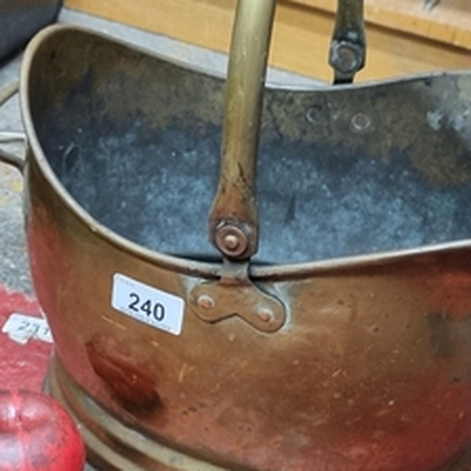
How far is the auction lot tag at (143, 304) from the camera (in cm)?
72.1
